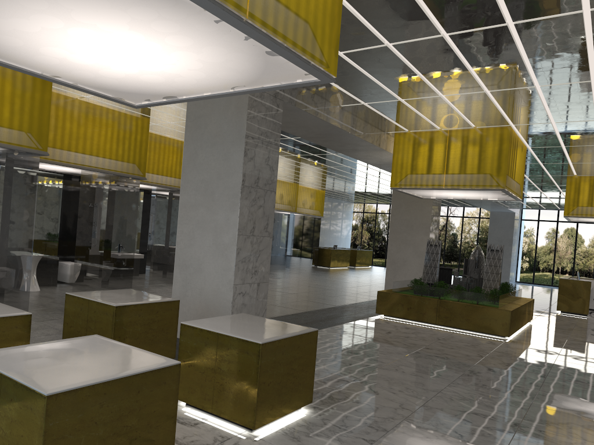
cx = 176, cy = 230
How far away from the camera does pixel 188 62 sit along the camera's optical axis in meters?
5.09

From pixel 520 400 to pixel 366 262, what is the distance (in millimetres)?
37205

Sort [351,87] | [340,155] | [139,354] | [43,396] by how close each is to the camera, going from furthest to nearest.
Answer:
[340,155]
[351,87]
[139,354]
[43,396]

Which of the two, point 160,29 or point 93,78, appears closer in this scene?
point 160,29

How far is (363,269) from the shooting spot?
40.7 meters

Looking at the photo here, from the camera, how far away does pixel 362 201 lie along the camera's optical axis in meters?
46.2

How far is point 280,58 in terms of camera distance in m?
4.73

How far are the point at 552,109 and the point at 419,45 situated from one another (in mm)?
5618

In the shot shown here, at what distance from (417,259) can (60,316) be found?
15366 millimetres

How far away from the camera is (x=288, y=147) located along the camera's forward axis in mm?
19843

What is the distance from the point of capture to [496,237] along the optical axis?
3775 centimetres

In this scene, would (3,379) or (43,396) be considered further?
(3,379)

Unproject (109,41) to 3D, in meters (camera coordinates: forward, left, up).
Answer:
(4.66, 0.63, 1.78)

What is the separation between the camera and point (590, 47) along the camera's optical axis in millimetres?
8194

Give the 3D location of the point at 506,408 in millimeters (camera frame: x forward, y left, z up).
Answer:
(7823, -5195, -2819)

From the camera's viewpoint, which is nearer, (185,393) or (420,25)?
(185,393)

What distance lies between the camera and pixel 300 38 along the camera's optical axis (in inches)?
182

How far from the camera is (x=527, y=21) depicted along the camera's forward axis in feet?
24.1

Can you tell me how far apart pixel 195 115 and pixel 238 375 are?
20.8ft

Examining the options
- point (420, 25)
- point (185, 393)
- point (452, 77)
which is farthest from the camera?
point (452, 77)

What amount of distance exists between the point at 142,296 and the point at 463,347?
867 cm

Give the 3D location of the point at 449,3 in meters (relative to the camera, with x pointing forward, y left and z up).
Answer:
(6.98, -3.86, 3.19)

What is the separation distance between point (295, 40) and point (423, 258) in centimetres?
1842
